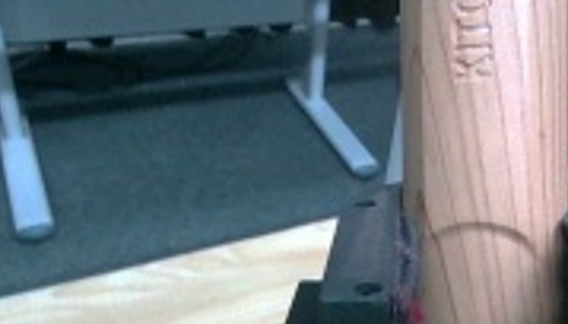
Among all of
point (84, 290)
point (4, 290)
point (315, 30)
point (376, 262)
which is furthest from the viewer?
point (315, 30)

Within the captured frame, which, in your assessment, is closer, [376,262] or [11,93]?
[376,262]

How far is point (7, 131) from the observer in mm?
1654

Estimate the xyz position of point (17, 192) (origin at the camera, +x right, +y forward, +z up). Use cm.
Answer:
(-52.2, 150.3, -6.5)

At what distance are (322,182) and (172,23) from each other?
0.50 m

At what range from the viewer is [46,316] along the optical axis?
46.8 cm

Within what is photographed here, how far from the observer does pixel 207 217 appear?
60.05 inches

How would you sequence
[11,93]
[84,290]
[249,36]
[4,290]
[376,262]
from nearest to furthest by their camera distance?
[376,262], [84,290], [4,290], [11,93], [249,36]

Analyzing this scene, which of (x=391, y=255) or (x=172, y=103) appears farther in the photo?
(x=172, y=103)

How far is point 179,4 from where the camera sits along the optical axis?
1672 millimetres

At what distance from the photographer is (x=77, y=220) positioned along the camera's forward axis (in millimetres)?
1502

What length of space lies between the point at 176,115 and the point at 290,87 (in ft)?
1.08

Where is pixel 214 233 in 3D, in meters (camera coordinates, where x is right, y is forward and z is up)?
(-0.139, 1.479, -0.150)

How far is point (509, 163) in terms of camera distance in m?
0.09

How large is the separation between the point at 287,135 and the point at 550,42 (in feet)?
5.68

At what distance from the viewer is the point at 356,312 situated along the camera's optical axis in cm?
7.5

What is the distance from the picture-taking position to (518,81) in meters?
0.09

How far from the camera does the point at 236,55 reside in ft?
7.20

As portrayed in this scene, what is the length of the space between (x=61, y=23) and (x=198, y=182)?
43.4 centimetres

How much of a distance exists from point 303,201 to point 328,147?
0.25m

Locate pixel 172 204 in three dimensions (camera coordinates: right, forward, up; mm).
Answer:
(-231, 1558, -95)

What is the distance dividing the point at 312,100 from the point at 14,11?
0.71 metres

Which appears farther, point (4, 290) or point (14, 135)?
point (14, 135)
